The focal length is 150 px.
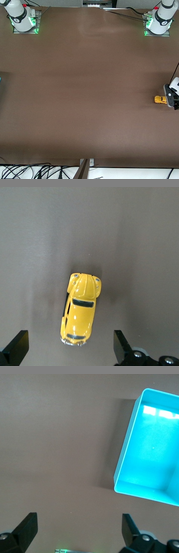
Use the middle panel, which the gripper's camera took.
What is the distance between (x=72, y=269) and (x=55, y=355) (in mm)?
142

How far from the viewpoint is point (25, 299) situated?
21.2 cm

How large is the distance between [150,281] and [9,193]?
24.6cm

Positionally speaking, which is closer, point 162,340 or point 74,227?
point 74,227

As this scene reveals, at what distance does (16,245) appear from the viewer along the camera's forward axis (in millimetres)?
202

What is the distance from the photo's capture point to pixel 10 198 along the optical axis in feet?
0.640

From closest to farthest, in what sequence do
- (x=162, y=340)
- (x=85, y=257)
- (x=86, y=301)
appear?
(x=86, y=301) < (x=85, y=257) < (x=162, y=340)

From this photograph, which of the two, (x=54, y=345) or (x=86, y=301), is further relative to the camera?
(x=54, y=345)

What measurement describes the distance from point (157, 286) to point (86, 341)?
0.145 metres

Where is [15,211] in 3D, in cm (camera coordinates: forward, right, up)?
(19.8, -10.4, 9.2)

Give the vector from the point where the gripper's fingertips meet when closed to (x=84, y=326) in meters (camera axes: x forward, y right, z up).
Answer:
(0.033, 0.014, -0.004)

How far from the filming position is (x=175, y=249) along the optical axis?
0.783 feet

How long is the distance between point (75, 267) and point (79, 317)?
74 mm

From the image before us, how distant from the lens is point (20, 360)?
0.125 m

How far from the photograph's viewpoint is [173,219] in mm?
233

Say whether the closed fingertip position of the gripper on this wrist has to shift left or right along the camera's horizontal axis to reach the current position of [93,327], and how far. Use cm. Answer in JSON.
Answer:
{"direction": "right", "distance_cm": 2.7}

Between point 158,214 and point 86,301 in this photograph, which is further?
point 158,214

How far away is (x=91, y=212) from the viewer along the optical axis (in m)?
0.213

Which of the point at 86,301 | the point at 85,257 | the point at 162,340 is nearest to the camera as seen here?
the point at 86,301

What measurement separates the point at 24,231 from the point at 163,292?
0.237 m

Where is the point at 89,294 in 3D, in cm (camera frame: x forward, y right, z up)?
(19.8, -0.1, -2.5)

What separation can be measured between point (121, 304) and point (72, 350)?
4.26 inches

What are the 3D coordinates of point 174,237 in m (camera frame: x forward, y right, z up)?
(0.237, 0.135, 0.062)

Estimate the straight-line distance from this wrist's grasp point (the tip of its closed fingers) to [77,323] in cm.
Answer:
3.1

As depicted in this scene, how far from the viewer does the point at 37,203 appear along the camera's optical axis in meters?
0.201

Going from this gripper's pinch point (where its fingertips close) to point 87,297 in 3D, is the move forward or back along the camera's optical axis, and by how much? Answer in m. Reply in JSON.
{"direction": "forward", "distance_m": 0.034}

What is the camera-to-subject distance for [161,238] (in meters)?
0.233
